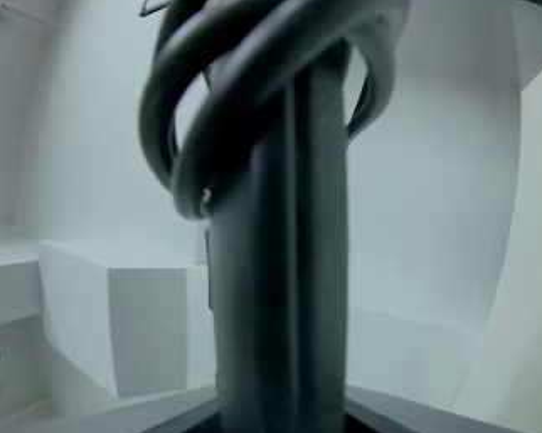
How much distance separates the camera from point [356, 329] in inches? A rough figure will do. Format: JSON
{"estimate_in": 19}
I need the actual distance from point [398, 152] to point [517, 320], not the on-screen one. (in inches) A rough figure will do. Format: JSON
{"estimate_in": 19}
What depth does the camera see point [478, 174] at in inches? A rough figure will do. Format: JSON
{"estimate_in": 21}
